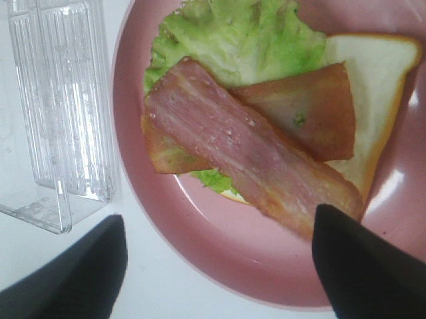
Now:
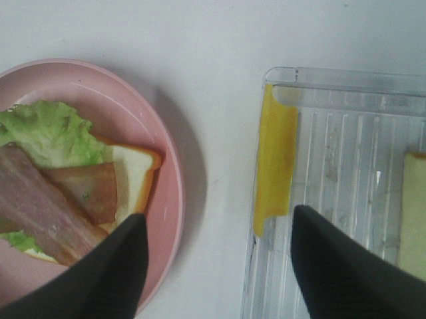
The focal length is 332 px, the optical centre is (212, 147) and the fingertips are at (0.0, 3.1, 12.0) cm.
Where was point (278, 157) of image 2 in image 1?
out of view
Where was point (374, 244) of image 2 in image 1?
out of view
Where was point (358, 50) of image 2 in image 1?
out of view
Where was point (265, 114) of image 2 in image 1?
out of view
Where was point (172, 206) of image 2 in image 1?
out of view
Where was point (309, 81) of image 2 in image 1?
out of view
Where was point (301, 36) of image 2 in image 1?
out of view
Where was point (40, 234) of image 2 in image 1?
[238, 173]
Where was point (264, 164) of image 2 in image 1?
out of view
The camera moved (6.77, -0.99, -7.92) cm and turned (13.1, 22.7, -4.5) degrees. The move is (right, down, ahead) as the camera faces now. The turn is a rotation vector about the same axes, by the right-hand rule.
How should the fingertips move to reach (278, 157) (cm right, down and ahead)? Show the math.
Same point in image 1: out of view, so can't triangulate
Depth ≈ 22.9 cm
Right of the camera = (x - centre x) × depth / focal length = (278 - 212) × 22.9 / 332 = 4.6 cm
Down from the camera = (y - centre y) × depth / focal length = (157 - 147) × 22.9 / 332 = 0.7 cm
From the fingertips = (right, down, depth) - fingertips = (4.6, 0.7, 22.9) - (0.0, 3.1, 12.0) = (4.6, -2.4, 10.9) cm
Between the fingers? no
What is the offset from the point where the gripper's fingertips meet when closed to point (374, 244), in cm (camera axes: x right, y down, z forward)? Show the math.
Same point in image 1: out of view, so can't triangulate
Depth ≈ 24.3 cm
Right of the camera ≈ 11.7 cm
Down from the camera ≈ 7.0 cm
From the fingertips = (right, down, depth) - fingertips = (11.7, 7.0, 24.3) - (0.0, 3.1, 12.0) = (11.7, 3.9, 12.3) cm
Between the fingers? no
